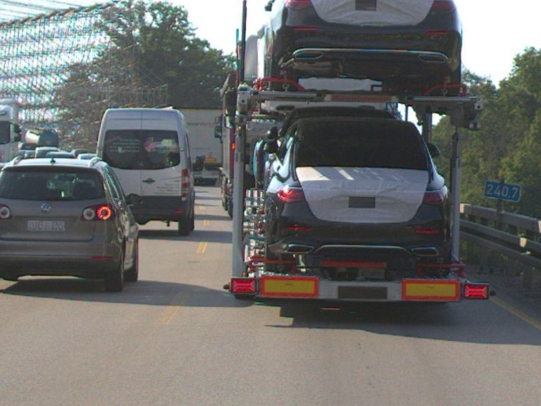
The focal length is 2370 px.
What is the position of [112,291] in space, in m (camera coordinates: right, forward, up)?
(-1.81, 27.26, -1.01)

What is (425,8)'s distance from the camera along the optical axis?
22446 millimetres

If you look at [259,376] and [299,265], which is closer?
[259,376]

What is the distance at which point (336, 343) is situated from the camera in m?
20.2

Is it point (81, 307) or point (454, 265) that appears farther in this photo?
point (81, 307)

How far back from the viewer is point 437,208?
22499 mm

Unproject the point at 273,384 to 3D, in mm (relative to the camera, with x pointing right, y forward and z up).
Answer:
(26, 16532, -1256)

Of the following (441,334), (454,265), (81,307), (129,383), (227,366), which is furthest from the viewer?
(81,307)

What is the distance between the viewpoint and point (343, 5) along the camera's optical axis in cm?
2247

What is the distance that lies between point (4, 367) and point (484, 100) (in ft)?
25.7

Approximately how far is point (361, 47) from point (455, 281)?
7.85 ft

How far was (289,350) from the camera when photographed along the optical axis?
19.4 metres

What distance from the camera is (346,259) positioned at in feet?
78.9

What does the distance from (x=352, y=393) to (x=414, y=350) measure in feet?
12.1

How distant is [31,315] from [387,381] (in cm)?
721

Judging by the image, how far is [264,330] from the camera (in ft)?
72.5

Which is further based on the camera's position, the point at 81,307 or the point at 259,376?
the point at 81,307

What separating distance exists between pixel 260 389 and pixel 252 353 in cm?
300

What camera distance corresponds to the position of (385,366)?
712 inches

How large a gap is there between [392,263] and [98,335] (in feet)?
15.6

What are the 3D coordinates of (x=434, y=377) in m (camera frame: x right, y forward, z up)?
(1.20, 17.23, -1.27)

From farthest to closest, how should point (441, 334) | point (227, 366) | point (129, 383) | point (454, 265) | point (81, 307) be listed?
1. point (81, 307)
2. point (454, 265)
3. point (441, 334)
4. point (227, 366)
5. point (129, 383)

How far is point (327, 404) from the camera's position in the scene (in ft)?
49.4
